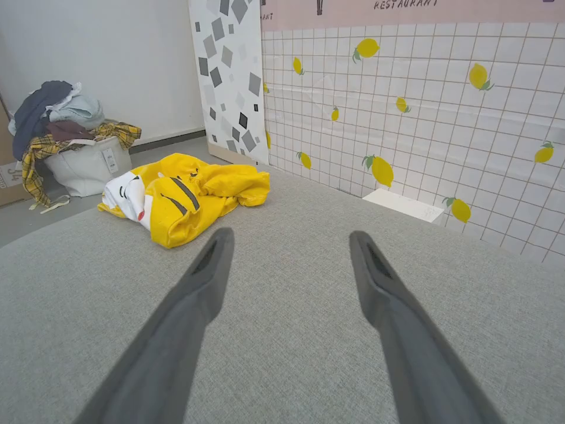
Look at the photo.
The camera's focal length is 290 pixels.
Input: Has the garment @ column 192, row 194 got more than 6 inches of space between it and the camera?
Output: yep
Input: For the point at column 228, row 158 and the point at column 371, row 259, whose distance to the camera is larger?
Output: the point at column 228, row 158
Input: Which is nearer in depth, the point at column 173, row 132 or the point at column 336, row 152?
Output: the point at column 336, row 152
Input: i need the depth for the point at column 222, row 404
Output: 7.6 inches
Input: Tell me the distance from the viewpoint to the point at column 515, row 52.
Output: 23.7 inches
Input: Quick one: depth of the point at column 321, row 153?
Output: 43.3 inches
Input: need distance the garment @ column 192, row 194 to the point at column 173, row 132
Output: 69.2 inches
